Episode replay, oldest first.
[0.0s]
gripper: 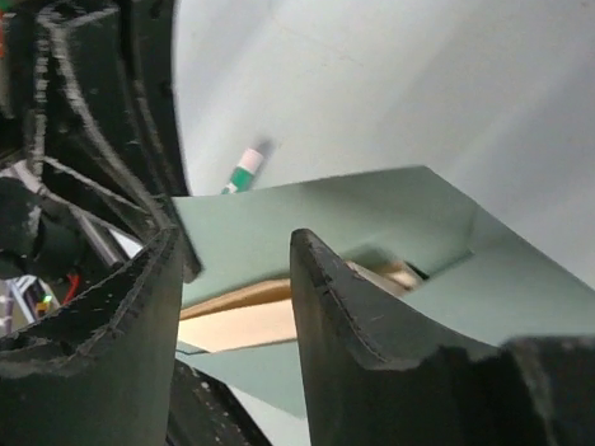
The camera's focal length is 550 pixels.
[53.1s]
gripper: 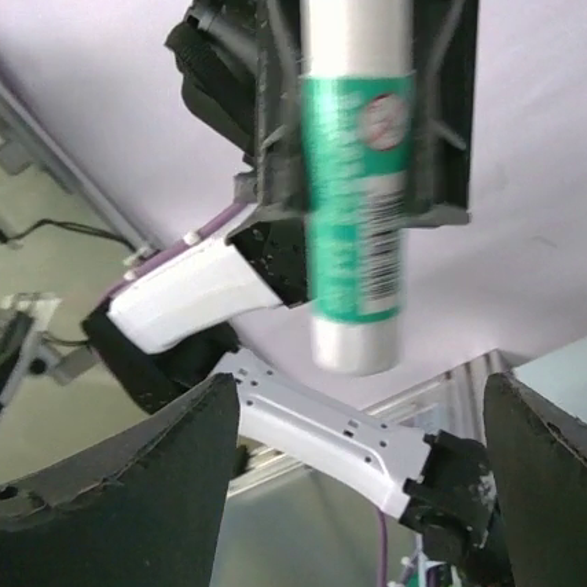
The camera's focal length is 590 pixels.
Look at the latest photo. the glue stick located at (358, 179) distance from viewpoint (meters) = 0.108
